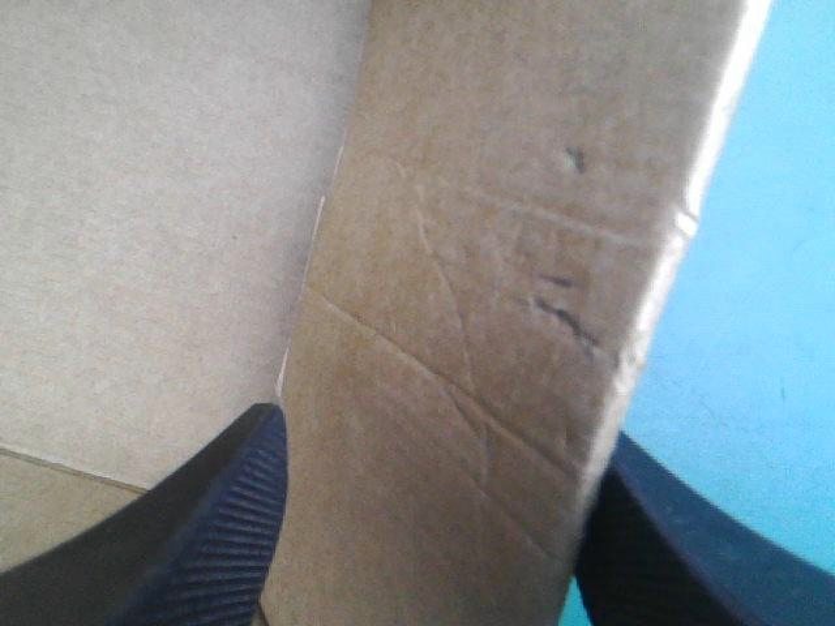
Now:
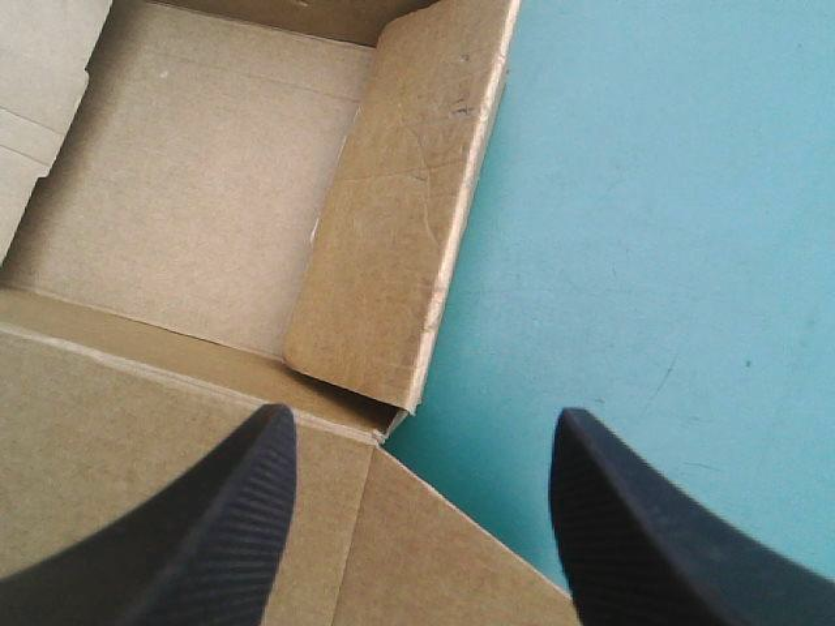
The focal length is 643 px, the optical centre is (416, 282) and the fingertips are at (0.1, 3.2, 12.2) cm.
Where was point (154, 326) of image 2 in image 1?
[53, 466]
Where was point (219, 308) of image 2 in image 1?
[144, 439]
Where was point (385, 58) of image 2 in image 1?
[390, 29]
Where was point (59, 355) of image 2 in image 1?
out of view
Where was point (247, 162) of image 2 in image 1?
[152, 200]
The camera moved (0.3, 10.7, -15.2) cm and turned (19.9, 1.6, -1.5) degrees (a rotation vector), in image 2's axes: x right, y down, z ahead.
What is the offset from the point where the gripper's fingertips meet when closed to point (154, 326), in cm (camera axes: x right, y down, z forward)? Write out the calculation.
Match in image 1: (53, 466)
Lens distortion: small
Without the rotation = (53, 466) rotated by (-19.9, -1.6, 1.5) degrees = (-51, 741)
Parallax in y = 741 - 326 = 415 px
Pixels from centre = 741 - 282 = 459 px
Depth = (focal length · move down - pixels from centre · move ahead) / parallax = (643 · 10.7 - 459 · (-15.2)) / 415 = (6880.1 - (-6976.8)) / 415 = 13856.9 / 415 = 33.4 cm
Right of the camera = (x - centre x) · depth / focal length = (154 - 416) · 33.4 / 643 = -13.6 cm
Down from the camera = (y - centre y) · depth / focal length = (326 - 282) · 33.4 / 643 = 2.3 cm
Offset = (right, down, depth) - fingertips = (-13.6, 2.3, 33.4) - (0.1, 3.2, 12.2) = (-13.7, -0.9, 21.2) cm
Would the fingertips close on that exact spot? no
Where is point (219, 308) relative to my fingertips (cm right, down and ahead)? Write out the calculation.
Match in image 1: (144, 439)
Lens distortion: small
Without the rotation = (144, 439) rotated by (-19.9, -1.6, 1.5) degrees = (67, 704)
Parallax in y = 704 - 308 = 396 px
Pixels from centre = 704 - 282 = 422 px
Depth = (focal length · move down - pixels from centre · move ahead) / parallax = (643 · 10.7 - 422 · (-15.2)) / 396 = (6880.1 - (-6414.4)) / 396 = 13294.5 / 396 = 33.6 cm
Right of the camera = (x - centre x) · depth / focal length = (219 - 416) · 33.6 / 643 = -10.3 cm
Down from the camera = (y - centre y) · depth / focal length = (308 - 282) · 33.6 / 643 = 1.4 cm
Offset = (right, down, depth) - fingertips = (-10.3, 1.4, 33.6) - (0.1, 3.2, 12.2) = (-10.4, -1.8, 21.4) cm
Would the fingertips close on that exact spot? no
